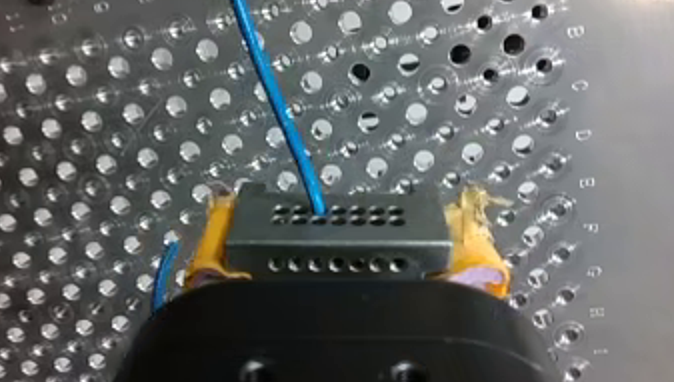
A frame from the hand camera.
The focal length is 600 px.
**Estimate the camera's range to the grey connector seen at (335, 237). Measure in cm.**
about 11.4 cm

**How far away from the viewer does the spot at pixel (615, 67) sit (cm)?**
about 22.9 cm

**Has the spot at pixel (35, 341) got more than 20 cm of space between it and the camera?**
yes

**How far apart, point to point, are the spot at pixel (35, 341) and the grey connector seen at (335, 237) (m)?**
about 0.264 m

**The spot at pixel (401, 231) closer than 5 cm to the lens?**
no

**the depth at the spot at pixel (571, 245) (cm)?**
about 25.6 cm

